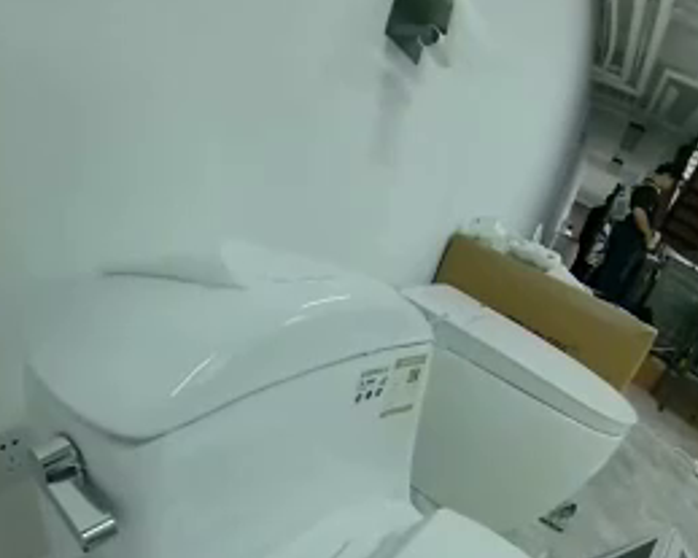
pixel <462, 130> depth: 133.1 centimeters
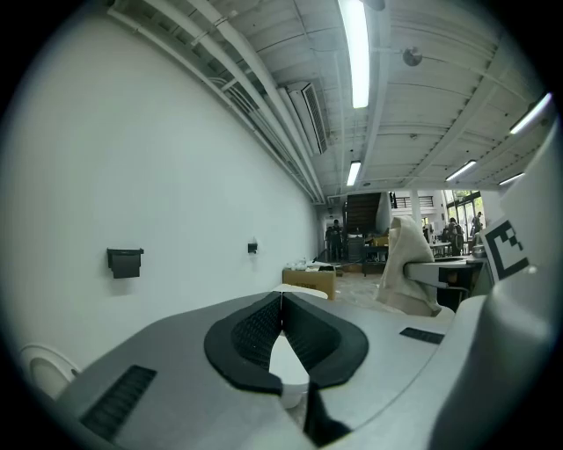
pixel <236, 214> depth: 130.2 centimeters
